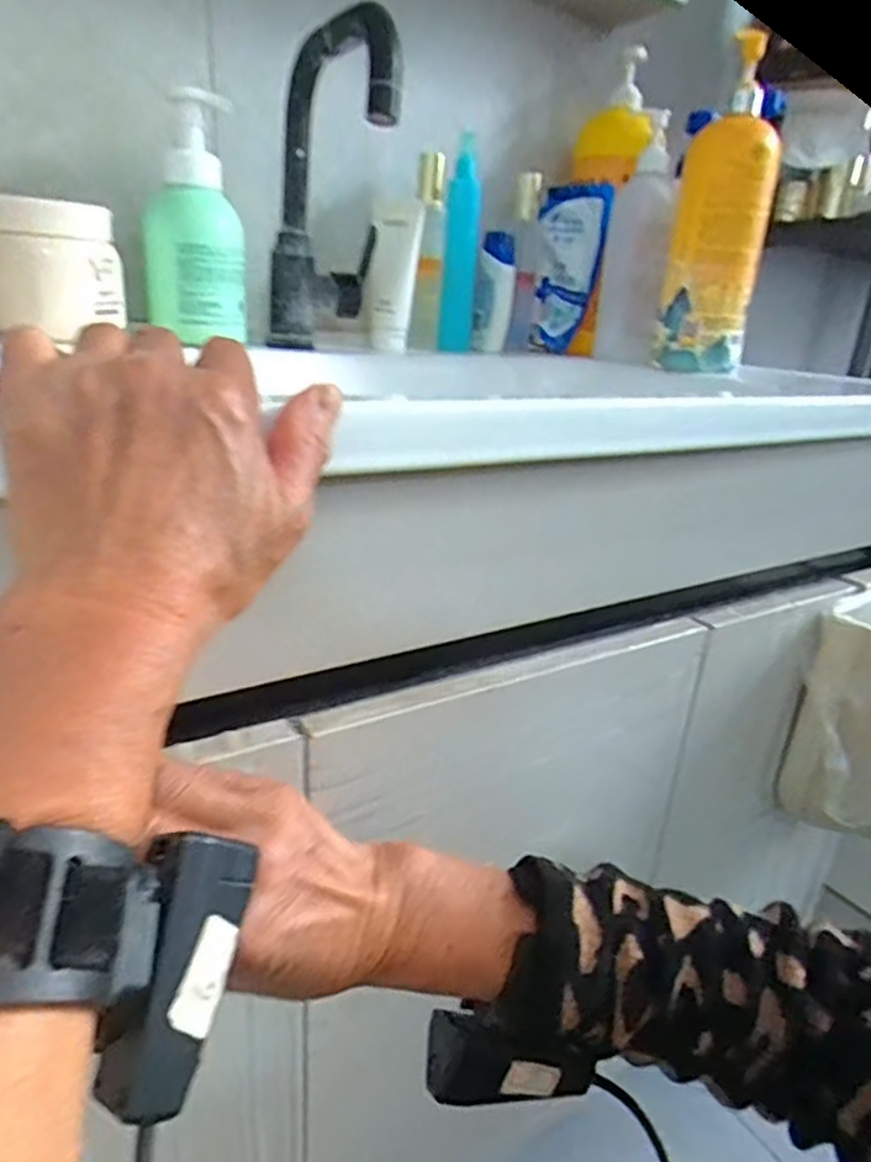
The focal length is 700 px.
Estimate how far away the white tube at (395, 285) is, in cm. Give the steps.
Edges: (401, 200), (384, 352)
True size ~ 15.7 cm
Size in the image = sqrt((401 - 384)**2 + (352 - 200)**2) = 153 px
Distance = focal length * true size / size in the image = 700 * 15.7 / 153 = 71.8 cm
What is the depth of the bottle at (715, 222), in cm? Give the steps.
Edges: (756, 27), (687, 371)
True size ~ 32.7 cm
Size in the image = sqrt((756 - 687)**2 + (371 - 27)**2) = 351 px
Distance = focal length * true size / size in the image = 700 * 32.7 / 351 = 65.2 cm
